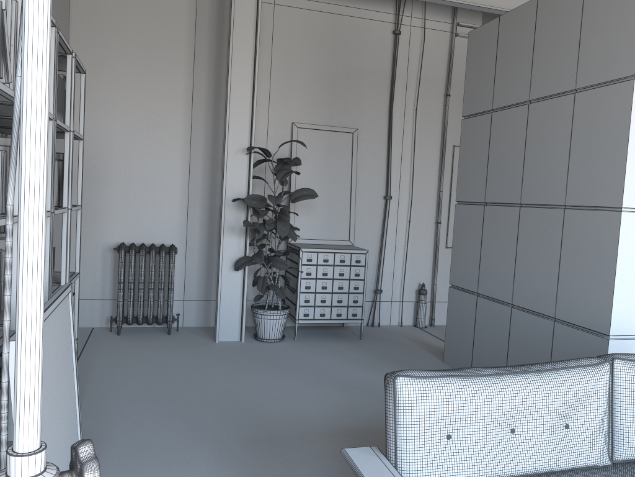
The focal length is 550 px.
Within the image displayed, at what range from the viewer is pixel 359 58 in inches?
262

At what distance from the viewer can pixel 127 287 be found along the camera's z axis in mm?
6147

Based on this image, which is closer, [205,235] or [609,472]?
[609,472]

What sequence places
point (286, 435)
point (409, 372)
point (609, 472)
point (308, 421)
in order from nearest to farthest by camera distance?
1. point (409, 372)
2. point (609, 472)
3. point (286, 435)
4. point (308, 421)

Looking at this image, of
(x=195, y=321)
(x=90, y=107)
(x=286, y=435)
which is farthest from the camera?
(x=195, y=321)

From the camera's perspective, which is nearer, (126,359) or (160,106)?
(126,359)

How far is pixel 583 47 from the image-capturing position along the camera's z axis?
383 centimetres

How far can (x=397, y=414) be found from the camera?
2064 millimetres

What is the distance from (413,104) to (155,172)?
3254mm

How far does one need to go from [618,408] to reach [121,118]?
5.38m

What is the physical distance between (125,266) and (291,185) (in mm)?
2080

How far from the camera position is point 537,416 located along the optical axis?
2.19 m

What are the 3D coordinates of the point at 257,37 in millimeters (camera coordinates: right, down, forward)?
(-618, -2052, 5626)

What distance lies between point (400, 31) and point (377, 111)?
3.30 ft

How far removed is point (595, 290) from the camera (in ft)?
12.0

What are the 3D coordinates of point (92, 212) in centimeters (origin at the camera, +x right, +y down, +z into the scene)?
(-245, -28, 598)

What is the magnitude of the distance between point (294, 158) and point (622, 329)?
3.61 meters

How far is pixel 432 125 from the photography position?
7003 millimetres

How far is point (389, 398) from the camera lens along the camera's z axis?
6.86 feet

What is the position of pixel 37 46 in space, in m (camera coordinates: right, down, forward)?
(-0.22, -0.15, 0.43)

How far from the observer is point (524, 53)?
4.45 m

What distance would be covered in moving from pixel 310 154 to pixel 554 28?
3.10 metres
